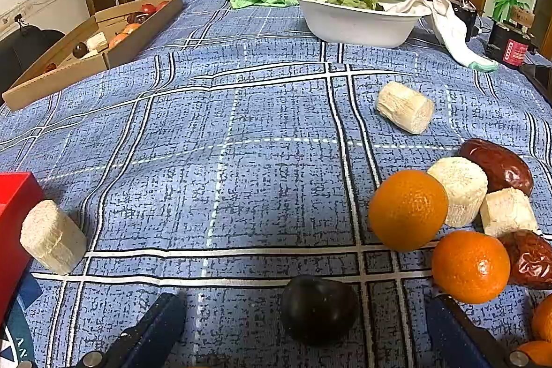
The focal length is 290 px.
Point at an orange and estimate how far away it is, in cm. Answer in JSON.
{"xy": [410, 204], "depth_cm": 10.7}
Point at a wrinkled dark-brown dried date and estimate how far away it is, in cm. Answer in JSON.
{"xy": [535, 261], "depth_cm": 9.8}
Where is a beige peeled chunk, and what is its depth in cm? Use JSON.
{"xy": [399, 102], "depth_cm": 16.7}
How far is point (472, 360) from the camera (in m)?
0.07
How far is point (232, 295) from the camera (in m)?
0.12
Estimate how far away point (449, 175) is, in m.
0.13
